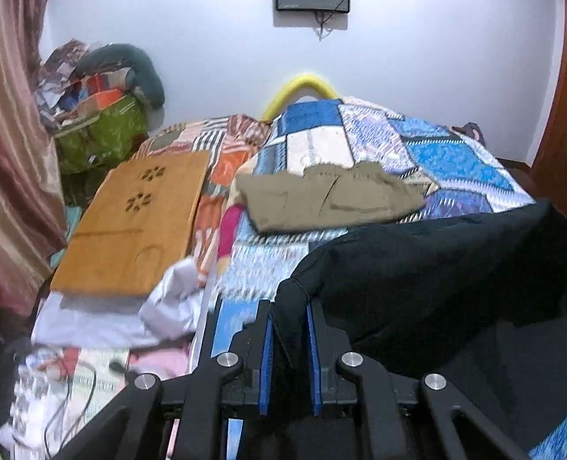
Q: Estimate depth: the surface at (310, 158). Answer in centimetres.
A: 66.0
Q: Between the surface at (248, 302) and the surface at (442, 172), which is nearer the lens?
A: surface at (248, 302)
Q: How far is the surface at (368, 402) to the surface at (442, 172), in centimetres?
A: 64.6
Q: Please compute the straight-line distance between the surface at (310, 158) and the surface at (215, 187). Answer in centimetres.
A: 30.2
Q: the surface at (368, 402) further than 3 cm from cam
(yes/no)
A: Yes
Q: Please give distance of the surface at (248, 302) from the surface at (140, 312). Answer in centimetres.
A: 23.8
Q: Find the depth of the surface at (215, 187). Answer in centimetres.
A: 78.5
